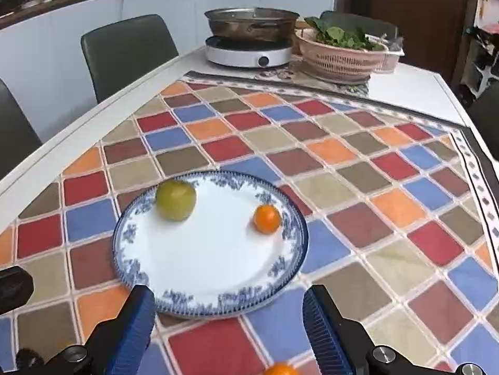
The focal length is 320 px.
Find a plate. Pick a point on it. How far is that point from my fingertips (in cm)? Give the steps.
Where the fingertips would meet: pixel (231, 294), depth: about 12.9 cm
Plate: pixel (208, 265), depth: about 33.3 cm
Forward = object depth - fingertip depth = 33.3 - 12.9 = 20.4 cm
Right of the fingertips: about -2.3 cm
Down from the fingertips: about 2.7 cm
Straight-line distance = sqrt(forward^2 + right^2 + down^2) = sqrt(20.4^2 + (-2.3)^2 + 2.7^2) = 20.7 cm
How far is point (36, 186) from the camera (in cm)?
44.5
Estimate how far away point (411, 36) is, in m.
1.798
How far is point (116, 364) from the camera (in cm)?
7.8
